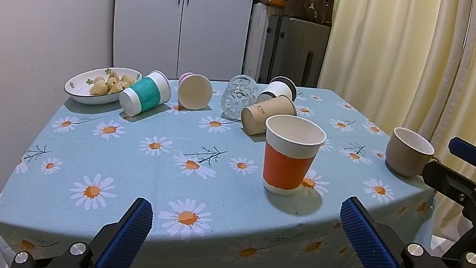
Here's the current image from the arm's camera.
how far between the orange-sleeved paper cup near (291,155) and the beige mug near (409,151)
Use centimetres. About 25.9 centimetres apart.
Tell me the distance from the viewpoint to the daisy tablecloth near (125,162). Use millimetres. The daisy tablecloth near (125,162) sits about 315 millimetres away.
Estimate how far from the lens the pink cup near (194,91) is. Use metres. The camera is 0.481 metres from the pink cup near (194,91).
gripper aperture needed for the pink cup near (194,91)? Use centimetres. Around 7.6 centimetres, I'd say.
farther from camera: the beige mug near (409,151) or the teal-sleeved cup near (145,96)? My answer is the teal-sleeved cup.
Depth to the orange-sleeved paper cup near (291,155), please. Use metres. I'd estimate 0.273 metres.
